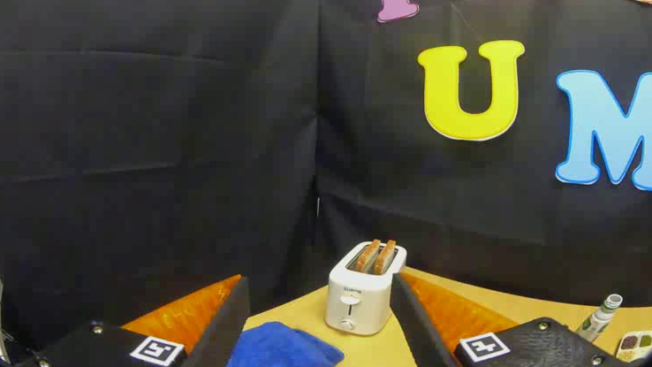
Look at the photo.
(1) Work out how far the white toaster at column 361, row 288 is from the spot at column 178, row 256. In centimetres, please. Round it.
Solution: From the white toaster at column 361, row 288 to the spot at column 178, row 256 it is 54 centimetres.
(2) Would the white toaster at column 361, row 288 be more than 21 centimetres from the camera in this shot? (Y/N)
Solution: Y
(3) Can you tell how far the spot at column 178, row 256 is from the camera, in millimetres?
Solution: The depth of the spot at column 178, row 256 is 722 millimetres.
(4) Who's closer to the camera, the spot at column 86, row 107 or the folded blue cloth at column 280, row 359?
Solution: Comparing how far the spot at column 86, row 107 and the folded blue cloth at column 280, row 359 are from the camera, the nearer is the folded blue cloth at column 280, row 359.
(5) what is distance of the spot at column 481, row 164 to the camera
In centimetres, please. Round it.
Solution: From the viewpoint of this photo, the spot at column 481, row 164 is 66 centimetres away.
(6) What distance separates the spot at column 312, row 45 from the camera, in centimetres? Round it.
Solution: The spot at column 312, row 45 sits 96 centimetres from the camera.
